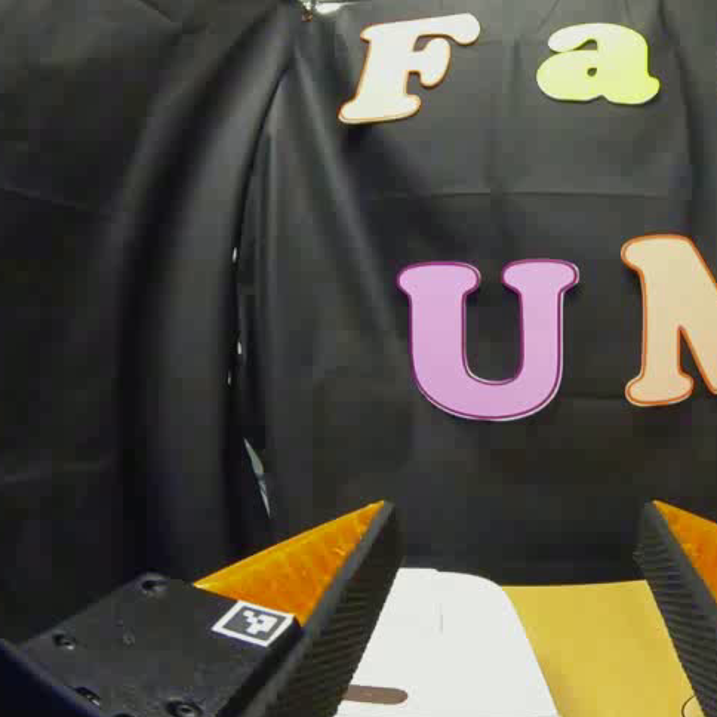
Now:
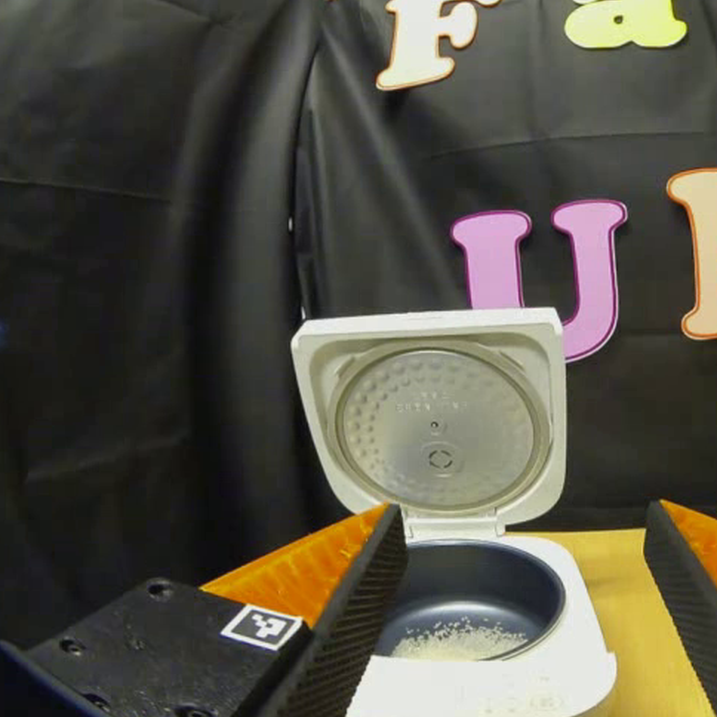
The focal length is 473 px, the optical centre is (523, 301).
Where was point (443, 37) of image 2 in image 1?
[413, 73]
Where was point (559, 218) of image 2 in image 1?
[509, 275]
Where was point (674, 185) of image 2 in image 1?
[629, 250]
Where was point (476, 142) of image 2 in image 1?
[432, 188]
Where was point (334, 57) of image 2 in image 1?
[301, 81]
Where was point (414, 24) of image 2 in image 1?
[385, 56]
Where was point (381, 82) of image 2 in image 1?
[344, 114]
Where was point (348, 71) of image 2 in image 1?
[313, 98]
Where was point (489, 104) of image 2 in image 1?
[451, 149]
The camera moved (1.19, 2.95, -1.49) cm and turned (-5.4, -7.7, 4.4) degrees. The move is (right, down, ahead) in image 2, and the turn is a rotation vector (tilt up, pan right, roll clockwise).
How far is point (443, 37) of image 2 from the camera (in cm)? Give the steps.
Match in image 1: (413, 73)
Lens distortion: too large to triangulate
Depth by eye ~ 82.2 cm
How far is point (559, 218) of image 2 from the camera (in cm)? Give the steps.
Match in image 1: (509, 275)
Lens distortion: too large to triangulate
Depth by eye ~ 75.3 cm
